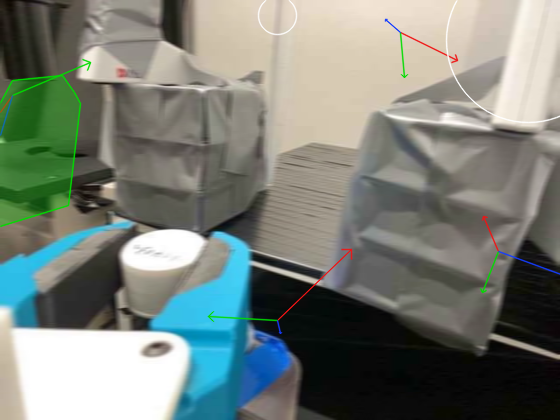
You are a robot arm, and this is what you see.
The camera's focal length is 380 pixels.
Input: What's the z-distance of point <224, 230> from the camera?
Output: It's roughly 32.6 cm from the lens.
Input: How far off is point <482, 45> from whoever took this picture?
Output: Approximately 43.6 cm.
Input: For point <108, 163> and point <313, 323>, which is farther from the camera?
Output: The farther one is point <313, 323>.
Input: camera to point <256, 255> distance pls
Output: It's roughly 29.2 cm from the lens.
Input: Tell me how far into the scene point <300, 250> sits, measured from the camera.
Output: Maybe 30.1 cm.
